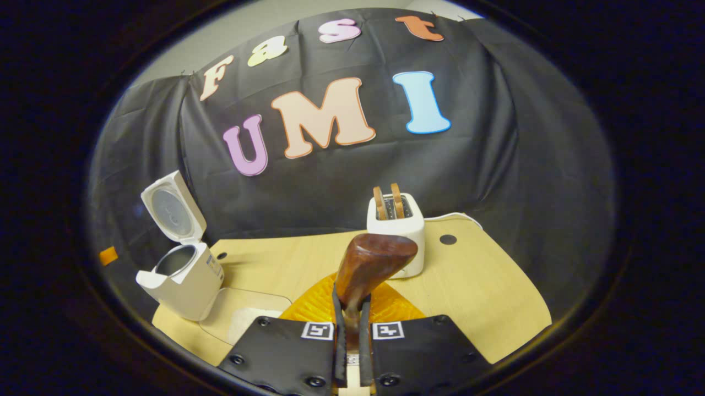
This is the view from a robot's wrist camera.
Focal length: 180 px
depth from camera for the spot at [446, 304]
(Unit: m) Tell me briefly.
From where the picture was taken, the spot at [446, 304] is about 0.279 m away.

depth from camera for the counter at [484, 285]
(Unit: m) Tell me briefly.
From where the picture was taken, the counter at [484, 285] is about 0.286 m away.

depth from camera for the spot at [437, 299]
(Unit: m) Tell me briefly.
From where the picture was taken, the spot at [437, 299] is about 0.301 m away.

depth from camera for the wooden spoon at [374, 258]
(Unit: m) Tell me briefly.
From where the picture was taken, the wooden spoon at [374, 258] is about 0.072 m away.

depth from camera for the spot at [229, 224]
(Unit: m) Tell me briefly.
From where the picture was taken, the spot at [229, 224] is about 0.805 m away.

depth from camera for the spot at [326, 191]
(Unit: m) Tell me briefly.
From where the picture was taken, the spot at [326, 191] is about 0.689 m away.

